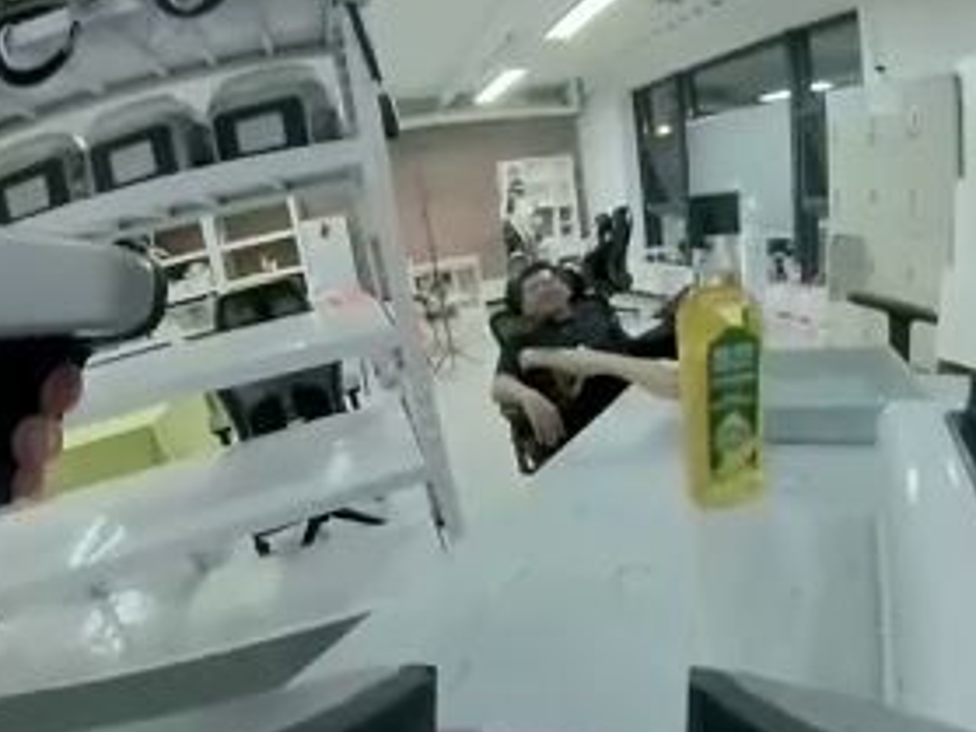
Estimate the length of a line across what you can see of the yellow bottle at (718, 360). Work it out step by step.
Real span ≈ 16.9 cm
Edges: (718, 246), (718, 506)
Apparent span = 506 − 246 = 260 px
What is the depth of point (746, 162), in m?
4.434
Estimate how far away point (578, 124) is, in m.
5.343
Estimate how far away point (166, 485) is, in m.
1.427
